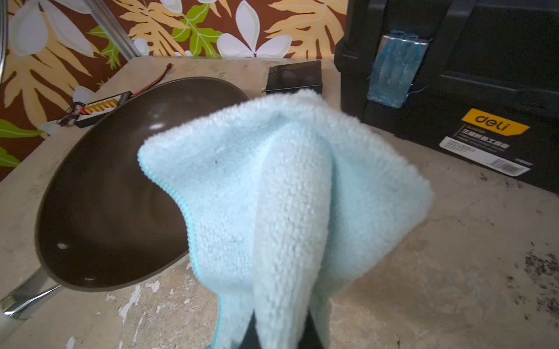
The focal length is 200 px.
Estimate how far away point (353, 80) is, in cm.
27.5
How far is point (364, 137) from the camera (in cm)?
6.4
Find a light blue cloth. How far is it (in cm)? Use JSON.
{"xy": [297, 197], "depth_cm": 6.6}
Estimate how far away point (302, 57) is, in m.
0.50
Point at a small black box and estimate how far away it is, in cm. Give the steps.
Pixel: (290, 78)
Edge pixels: (267, 77), (321, 77)
Span in pixels = 321 - 267 = 54 px
Real span ≈ 10.0 cm
Distance from the camera = focal length × real span / span in pixels = 200 × 10.0 / 54 = 37.0 cm
